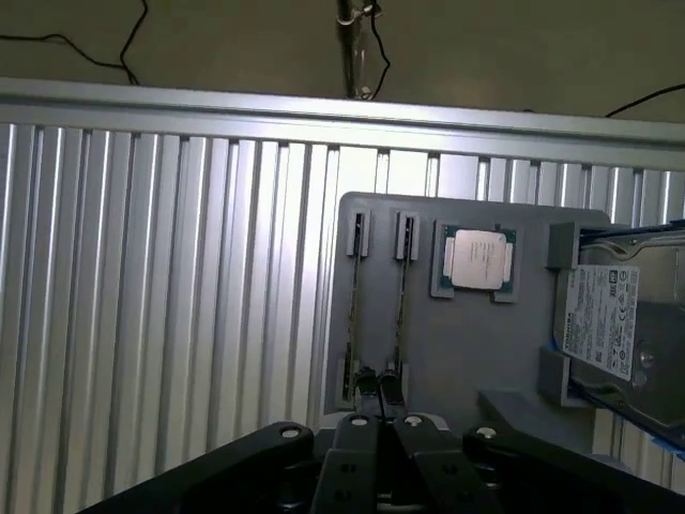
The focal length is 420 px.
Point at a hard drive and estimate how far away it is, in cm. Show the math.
Position in the image: (619, 311)
Edges: (619, 231), (619, 412)
Size in pixels = 412 − 231 = 181 px
Actual size ≈ 10.3 cm
Depth = focal length × actual size ÷ size in pixels = 420 × 10.3 ÷ 181 = 23.9 cm
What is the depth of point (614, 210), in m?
0.33
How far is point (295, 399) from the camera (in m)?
0.33
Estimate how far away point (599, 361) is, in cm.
24.8
